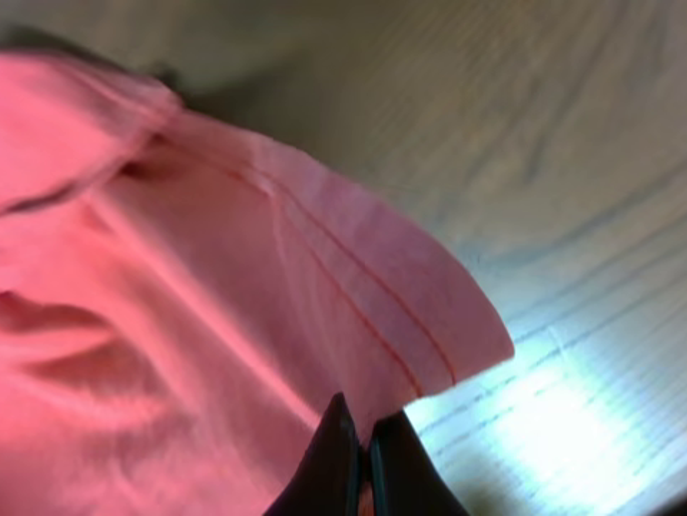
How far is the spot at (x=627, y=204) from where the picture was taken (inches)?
Around 9.0 in
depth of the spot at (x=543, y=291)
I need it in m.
Around 0.244 m
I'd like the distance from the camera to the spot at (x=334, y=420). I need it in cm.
Around 7.8 cm
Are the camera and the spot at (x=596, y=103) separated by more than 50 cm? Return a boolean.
False
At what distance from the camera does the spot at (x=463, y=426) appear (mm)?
Around 268 mm
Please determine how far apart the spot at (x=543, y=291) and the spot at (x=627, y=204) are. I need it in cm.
Around 6.0 cm
